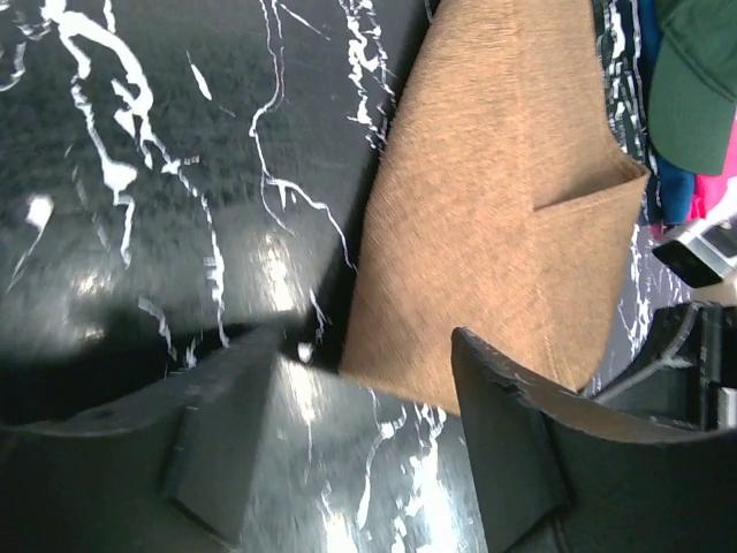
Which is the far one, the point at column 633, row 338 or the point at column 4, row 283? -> The point at column 633, row 338 sits farther back.
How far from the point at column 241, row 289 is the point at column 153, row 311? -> Approximately 2.8cm.
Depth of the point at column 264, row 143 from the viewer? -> Estimated at 15.2cm.
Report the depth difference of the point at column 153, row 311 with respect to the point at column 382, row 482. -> Around -6.4cm, I think.
